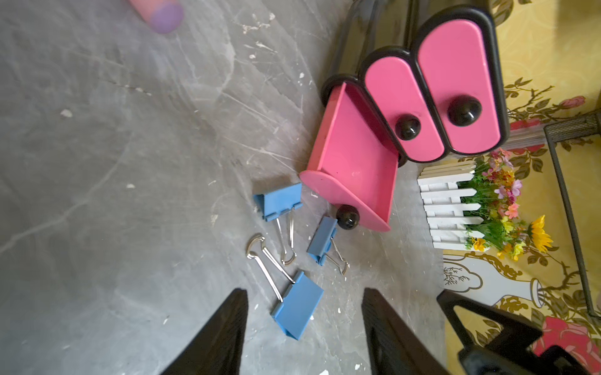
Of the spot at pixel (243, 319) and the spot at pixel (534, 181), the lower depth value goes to the spot at pixel (243, 319).
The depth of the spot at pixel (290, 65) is 26.5 cm.
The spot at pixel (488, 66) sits 19.8 cm from the camera.
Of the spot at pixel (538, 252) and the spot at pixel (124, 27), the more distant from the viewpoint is the spot at pixel (538, 252).
